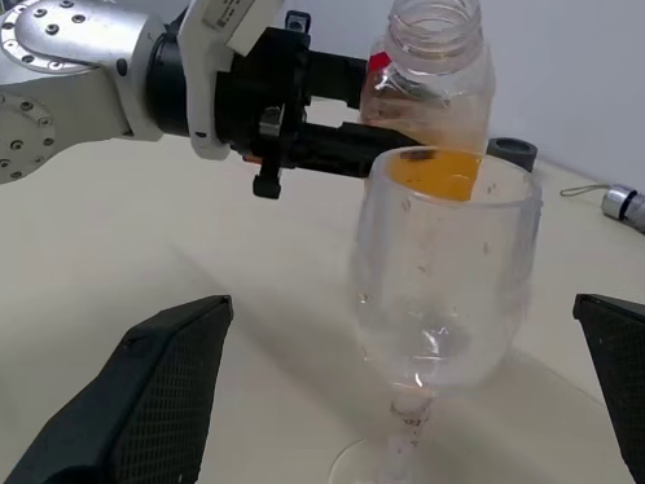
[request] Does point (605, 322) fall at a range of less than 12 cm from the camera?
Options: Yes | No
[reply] Yes
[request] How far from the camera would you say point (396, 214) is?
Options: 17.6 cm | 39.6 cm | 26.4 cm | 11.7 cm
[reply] 17.6 cm
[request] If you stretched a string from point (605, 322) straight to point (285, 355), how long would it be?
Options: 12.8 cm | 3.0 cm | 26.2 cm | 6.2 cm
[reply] 26.2 cm
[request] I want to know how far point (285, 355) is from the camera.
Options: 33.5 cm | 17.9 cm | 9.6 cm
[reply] 33.5 cm
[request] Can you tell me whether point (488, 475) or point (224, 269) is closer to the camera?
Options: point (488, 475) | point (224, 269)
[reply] point (488, 475)
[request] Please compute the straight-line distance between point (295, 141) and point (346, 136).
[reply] 2.4 cm
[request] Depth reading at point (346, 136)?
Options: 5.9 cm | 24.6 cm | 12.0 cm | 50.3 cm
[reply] 24.6 cm
